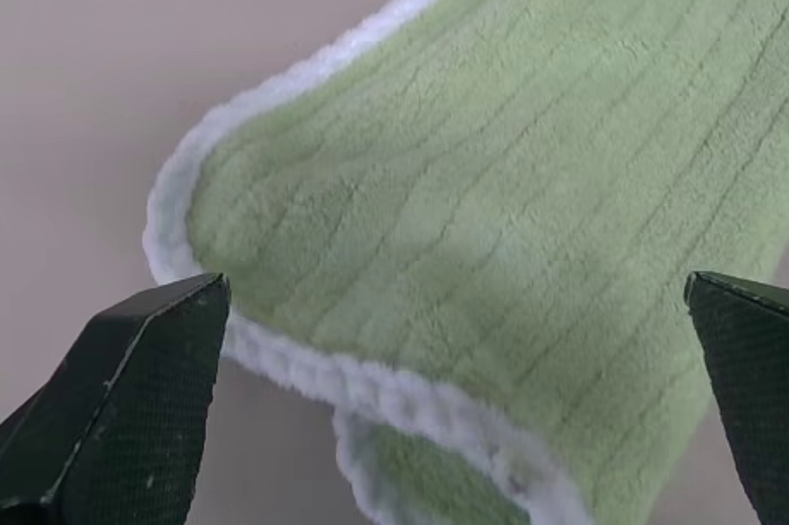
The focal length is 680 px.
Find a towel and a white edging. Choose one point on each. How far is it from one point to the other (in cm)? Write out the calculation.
Towel: at (457, 217), depth ≈ 15.4 cm
White edging: at (369, 392), depth ≈ 12.3 cm
Gap across the image ≈ 3.8 cm
Depth gap = 15.4 − 12.3 = 3.1 cm
Distance = √(gap across the image² + depth gap²) = √(3.8² + 3.1²) = 4.9 cm
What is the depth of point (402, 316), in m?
0.136
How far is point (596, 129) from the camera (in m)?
0.172
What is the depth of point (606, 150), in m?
0.169
